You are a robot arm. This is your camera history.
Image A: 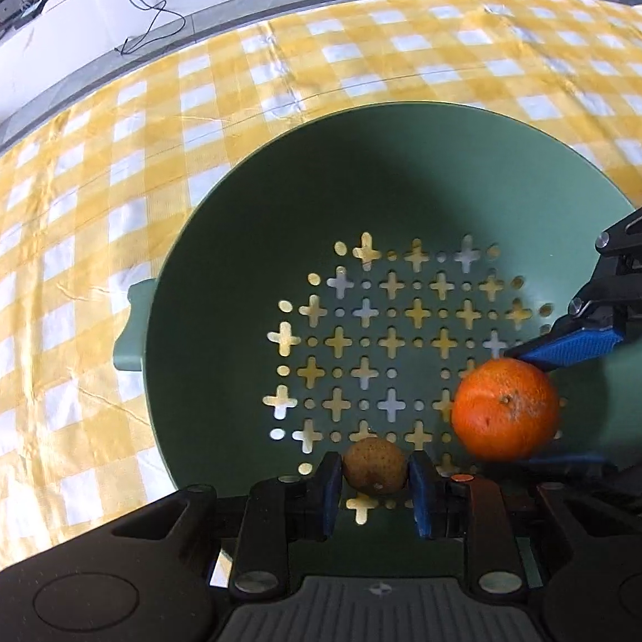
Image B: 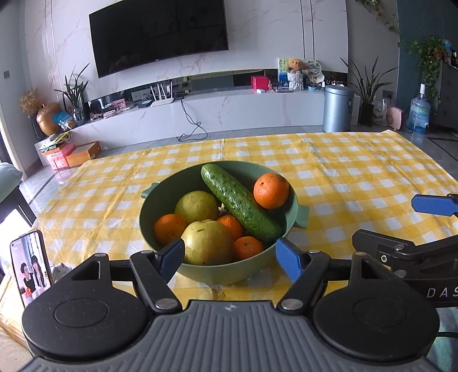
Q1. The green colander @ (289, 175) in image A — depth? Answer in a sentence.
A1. The green colander @ (289, 175) in image A appears at a camera distance of 15.9 cm.

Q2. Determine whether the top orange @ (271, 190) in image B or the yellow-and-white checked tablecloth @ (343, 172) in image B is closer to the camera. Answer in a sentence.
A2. Weighing the top orange @ (271, 190) in image B against the yellow-and-white checked tablecloth @ (343, 172) in image B for camera distance, the nearer is the top orange.

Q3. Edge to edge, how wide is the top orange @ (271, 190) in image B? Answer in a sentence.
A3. The physical width of the top orange @ (271, 190) in image B comes out to 4.6 cm.

